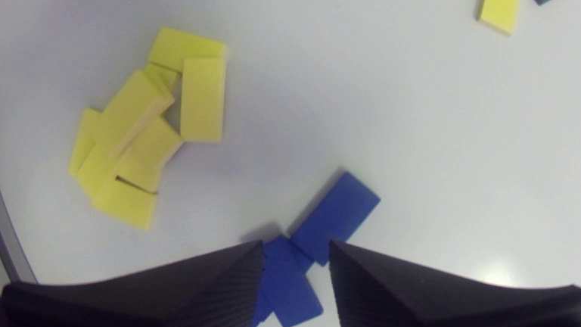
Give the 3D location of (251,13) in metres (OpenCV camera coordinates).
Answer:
(-0.021, -0.080, 0.172)

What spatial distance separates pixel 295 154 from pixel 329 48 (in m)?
0.06

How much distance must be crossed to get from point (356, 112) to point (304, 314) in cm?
10.0

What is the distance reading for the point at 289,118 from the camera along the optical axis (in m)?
0.17

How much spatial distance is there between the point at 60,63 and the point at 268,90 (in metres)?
0.15

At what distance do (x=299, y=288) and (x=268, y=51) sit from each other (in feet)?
0.39

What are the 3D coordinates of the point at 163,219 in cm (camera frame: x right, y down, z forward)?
(-6.8, 3.0, 17.6)

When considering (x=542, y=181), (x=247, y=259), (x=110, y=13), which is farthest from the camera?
(x=110, y=13)

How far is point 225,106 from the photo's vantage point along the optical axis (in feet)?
0.57

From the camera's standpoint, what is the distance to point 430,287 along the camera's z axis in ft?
0.22

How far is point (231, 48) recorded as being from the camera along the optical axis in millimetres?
173

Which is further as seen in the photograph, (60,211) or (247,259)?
(60,211)

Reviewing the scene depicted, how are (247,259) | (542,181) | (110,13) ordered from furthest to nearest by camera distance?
(110,13)
(542,181)
(247,259)

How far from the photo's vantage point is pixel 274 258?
0.16 meters

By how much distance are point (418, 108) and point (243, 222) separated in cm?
10.3

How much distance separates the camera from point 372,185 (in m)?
0.16

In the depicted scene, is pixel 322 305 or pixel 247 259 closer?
pixel 247 259

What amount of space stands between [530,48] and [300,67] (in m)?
0.13

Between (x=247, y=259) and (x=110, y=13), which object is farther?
(x=110, y=13)

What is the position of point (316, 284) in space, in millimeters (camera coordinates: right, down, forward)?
(13, 60, 164)

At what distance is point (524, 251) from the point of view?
0.492 feet

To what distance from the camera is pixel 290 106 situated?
0.552 feet

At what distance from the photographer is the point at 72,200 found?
0.18 metres
